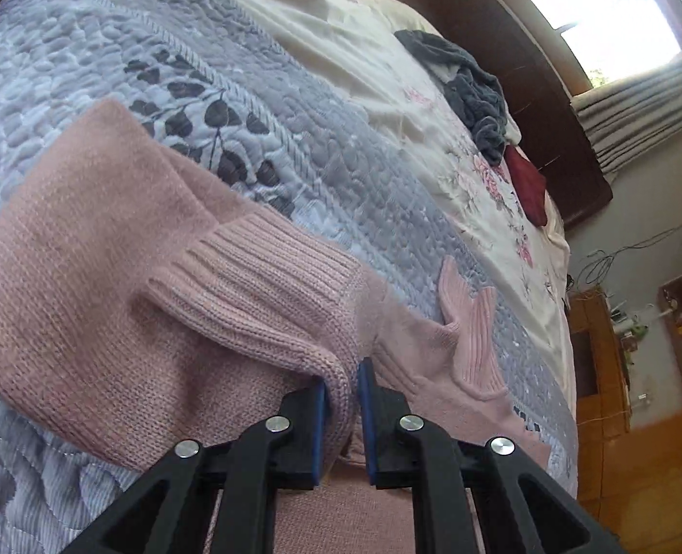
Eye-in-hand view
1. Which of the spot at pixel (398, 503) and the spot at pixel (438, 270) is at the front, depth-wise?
the spot at pixel (398, 503)
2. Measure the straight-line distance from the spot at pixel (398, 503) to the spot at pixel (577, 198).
1.908 m
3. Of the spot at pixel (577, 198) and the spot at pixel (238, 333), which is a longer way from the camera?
the spot at pixel (577, 198)
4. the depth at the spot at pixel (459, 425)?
0.258 m
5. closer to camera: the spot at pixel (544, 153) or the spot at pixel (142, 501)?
the spot at pixel (142, 501)
